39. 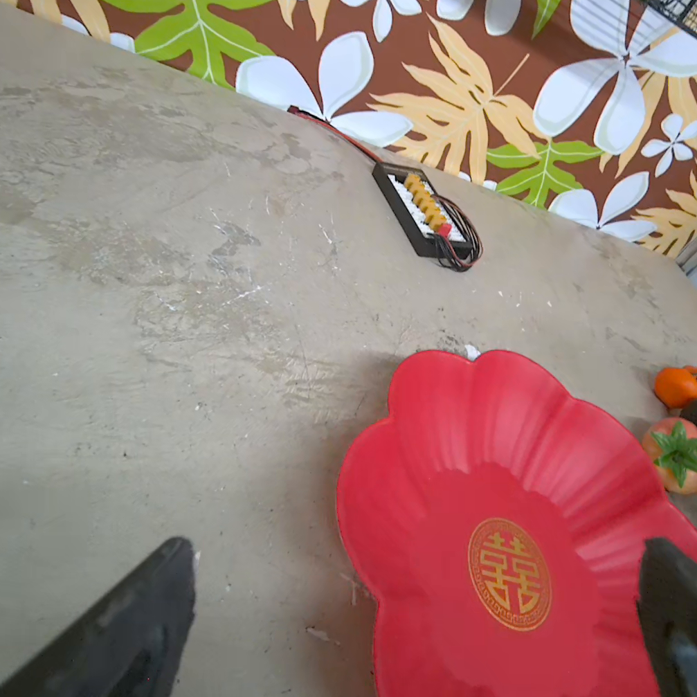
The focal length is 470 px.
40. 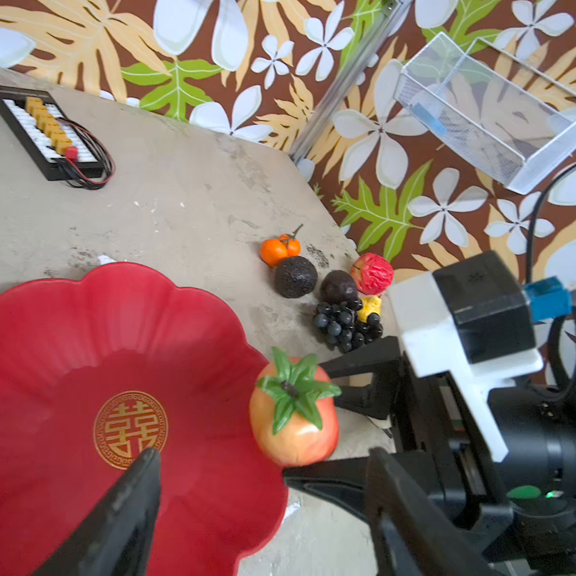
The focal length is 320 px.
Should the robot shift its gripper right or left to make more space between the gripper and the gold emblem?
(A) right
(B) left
(A)
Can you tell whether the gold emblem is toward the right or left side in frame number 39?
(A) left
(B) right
(B)
